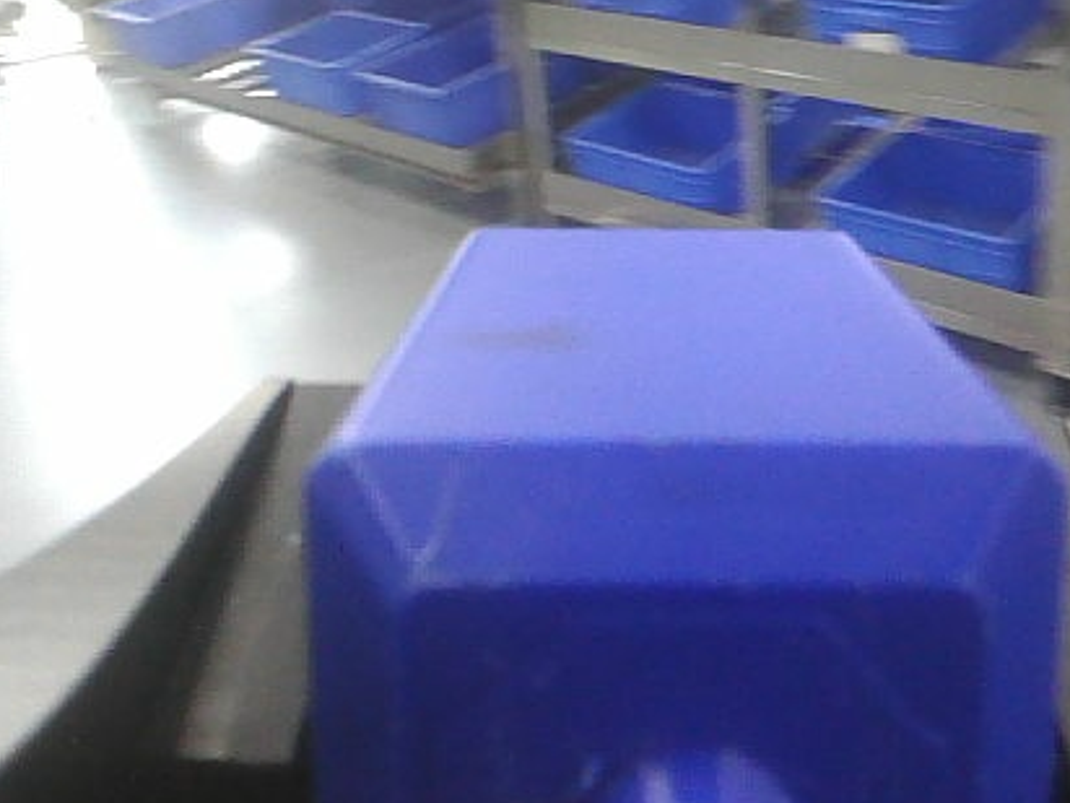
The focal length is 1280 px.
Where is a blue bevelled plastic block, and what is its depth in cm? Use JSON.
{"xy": [676, 531], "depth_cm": 7.3}
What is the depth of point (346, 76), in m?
3.133
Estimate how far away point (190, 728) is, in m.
0.081
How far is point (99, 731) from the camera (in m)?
0.074
